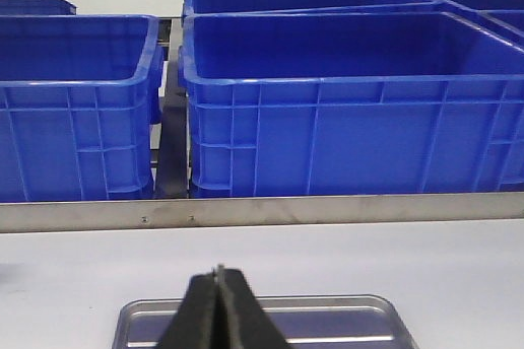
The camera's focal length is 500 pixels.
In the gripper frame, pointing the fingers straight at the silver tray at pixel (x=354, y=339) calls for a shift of 116 mm to the right and 196 mm down.
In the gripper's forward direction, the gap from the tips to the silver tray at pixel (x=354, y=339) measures 231 mm.
